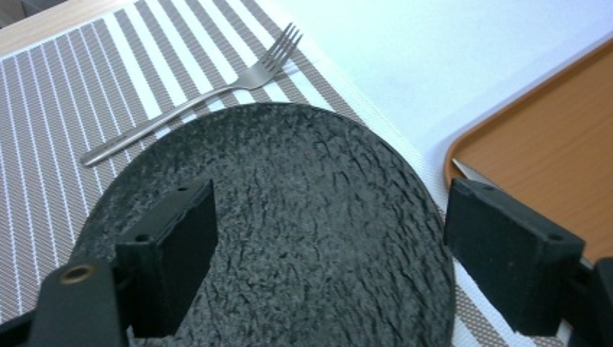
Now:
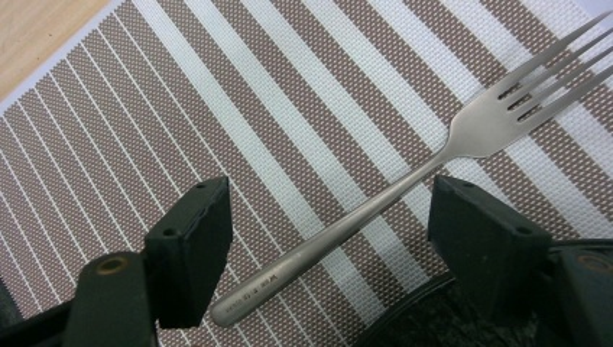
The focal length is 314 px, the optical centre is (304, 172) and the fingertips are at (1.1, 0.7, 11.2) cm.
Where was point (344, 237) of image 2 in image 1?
[169, 120]
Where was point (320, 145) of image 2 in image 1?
[171, 76]
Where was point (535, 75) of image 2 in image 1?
[276, 50]
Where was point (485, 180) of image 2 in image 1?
[250, 99]
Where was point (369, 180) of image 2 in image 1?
[192, 93]
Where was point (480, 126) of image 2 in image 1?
[251, 74]
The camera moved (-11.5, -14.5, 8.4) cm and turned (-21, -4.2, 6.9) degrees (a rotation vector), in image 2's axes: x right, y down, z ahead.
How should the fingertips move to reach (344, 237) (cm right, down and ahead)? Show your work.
Same point in image 1: (169, 120)
Lens distortion: small
With the camera's turn undone = (169, 120) rotated by (21, 4.2, -6.9) degrees = (167, 10)
Parallax in y = 10 - 237 = -227 px
Pixels from centre = 10 - 172 = -162 px
Depth = (focal length * move down - pixels from centre * move ahead) / parallax = (314 * (-14.5) - (-162) * 8.4) / (-227) = (-4553 - (-1360.8)) / (-227) = -3192.2 / (-227) = 14.1 cm
Right of the camera = (x - centre x) * depth / focal length = (344 - 304) * 14.1 / 314 = 1.8 cm
Down from the camera = (y - centre y) * depth / focal length = (237 - 172) * 14.1 / 314 = 2.9 cm
From the fingertips = (right, down, depth) - fingertips = (1.8, 2.9, 14.1) - (1.1, 0.7, 11.2) = (0.7, 2.2, 2.9) cm
Between the fingers? no
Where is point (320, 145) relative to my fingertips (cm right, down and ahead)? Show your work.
Same point in image 1: (171, 76)
Lens distortion: small
With the camera's turn undone = (171, 76) rotated by (21, 4.2, -6.9) degrees = (155, -47)
Parallax in y = -47 - 145 = -192 px
Pixels from centre = -47 - 172 = -219 px
Depth = (focal length * move down - pixels from centre * move ahead) / parallax = (314 * (-14.5) - (-219) * 8.4) / (-192) = (-4553 - (-1839.6)) / (-192) = -2713.4 / (-192) = 14.1 cm
Right of the camera = (x - centre x) * depth / focal length = (320 - 304) * 14.1 / 314 = 0.7 cm
Down from the camera = (y - centre y) * depth / focal length = (145 - 172) * 14.1 / 314 = -1.2 cm
From the fingertips = (right, down, depth) - fingertips = (0.7, -1.2, 14.1) - (1.1, 0.7, 11.2) = (-0.4, -1.9, 2.9) cm
Between the fingers? no
